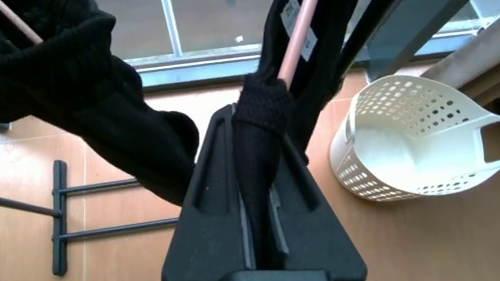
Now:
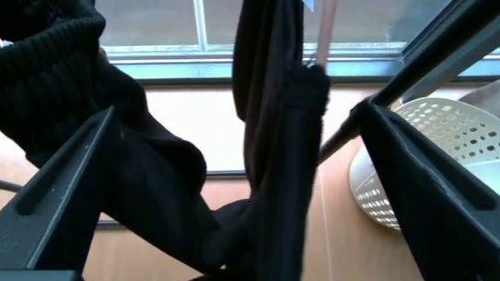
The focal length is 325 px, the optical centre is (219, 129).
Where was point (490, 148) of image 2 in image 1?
[449, 116]
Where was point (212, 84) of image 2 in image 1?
[194, 87]
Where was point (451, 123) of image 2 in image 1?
[414, 98]
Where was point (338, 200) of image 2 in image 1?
[324, 179]
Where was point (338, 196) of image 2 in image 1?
[323, 176]
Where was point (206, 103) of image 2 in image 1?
[188, 105]
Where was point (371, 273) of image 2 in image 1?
[360, 244]
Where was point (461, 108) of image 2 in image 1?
[420, 83]
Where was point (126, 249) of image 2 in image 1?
[127, 253]
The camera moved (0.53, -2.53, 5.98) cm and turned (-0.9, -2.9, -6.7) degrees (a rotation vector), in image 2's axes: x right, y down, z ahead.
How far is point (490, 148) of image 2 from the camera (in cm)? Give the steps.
Match in image 1: (449, 116)
Lens distortion: too large to triangulate
Estimated depth: about 92.1 cm
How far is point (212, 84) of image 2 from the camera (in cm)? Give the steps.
Match in image 1: (194, 87)
Lens distortion: small
With the camera's turn undone = (194, 87) rotated by (0.9, 2.9, 6.7) degrees = (216, 80)
Shift in x = 216 - 212 = 4 px, too small to triangulate
Estimated depth: about 130.6 cm
